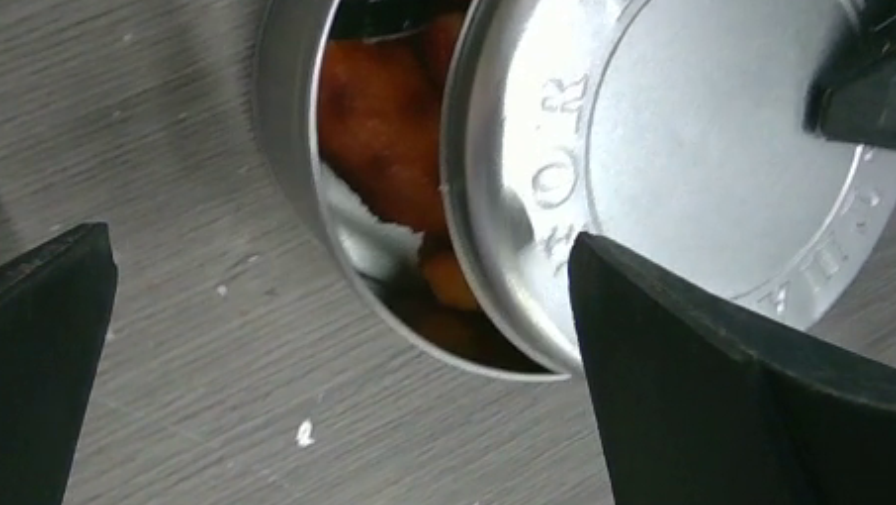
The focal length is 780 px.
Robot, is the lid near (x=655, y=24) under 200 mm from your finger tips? yes
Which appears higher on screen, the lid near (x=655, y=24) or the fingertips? the lid near (x=655, y=24)
